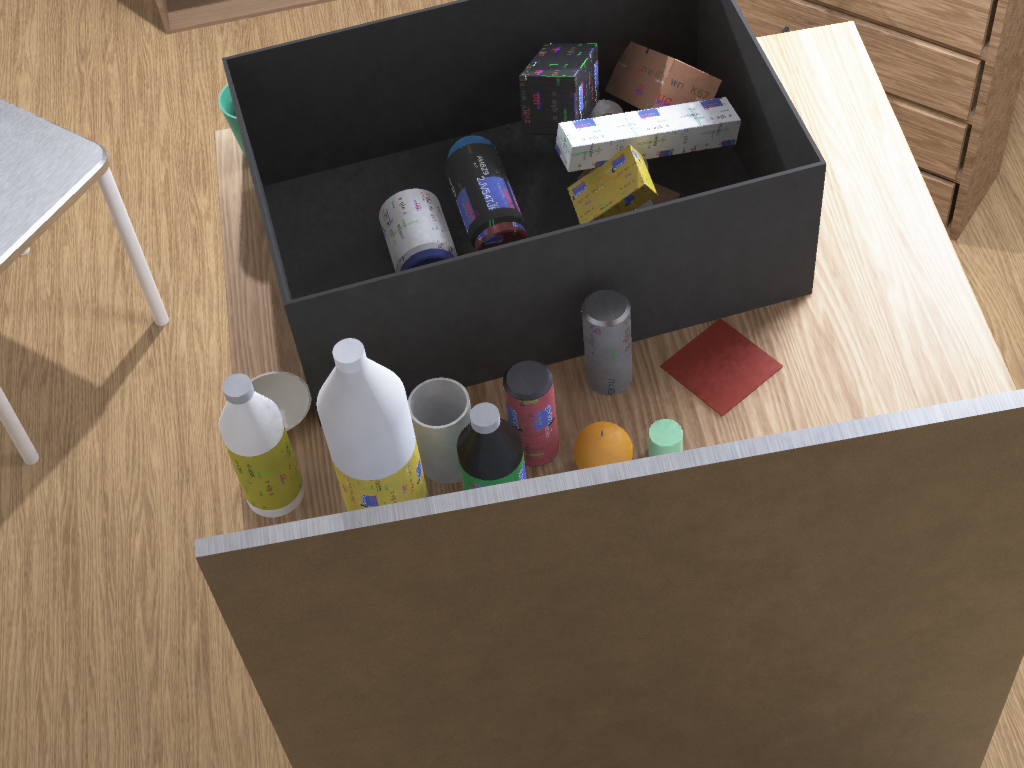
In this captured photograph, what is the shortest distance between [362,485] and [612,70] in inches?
29.38

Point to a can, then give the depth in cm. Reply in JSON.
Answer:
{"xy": [532, 410], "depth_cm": 171.2}

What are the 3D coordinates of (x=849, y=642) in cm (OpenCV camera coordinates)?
(39.3, 30.1, 188.1)

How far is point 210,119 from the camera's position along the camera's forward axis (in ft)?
11.609

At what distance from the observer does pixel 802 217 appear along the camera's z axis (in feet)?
5.911

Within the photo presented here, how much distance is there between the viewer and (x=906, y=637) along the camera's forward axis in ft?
6.218

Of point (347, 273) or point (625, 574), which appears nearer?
point (625, 574)

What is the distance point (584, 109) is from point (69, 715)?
1428mm

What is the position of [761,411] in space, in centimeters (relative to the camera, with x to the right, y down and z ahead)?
(28.1, 3.1, 182.2)

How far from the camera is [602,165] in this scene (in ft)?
6.154

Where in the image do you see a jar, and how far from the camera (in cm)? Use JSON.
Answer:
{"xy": [484, 196], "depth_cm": 191.4}

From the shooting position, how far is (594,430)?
1.754 m

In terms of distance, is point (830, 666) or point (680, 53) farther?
point (680, 53)

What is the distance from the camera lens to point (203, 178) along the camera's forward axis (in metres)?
3.432

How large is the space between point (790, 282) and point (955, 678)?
548 millimetres

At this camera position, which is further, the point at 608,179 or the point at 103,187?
the point at 103,187

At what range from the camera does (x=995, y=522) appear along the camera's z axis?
5.613ft

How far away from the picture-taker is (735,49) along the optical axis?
194.3cm

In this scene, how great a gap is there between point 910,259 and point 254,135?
0.819 m
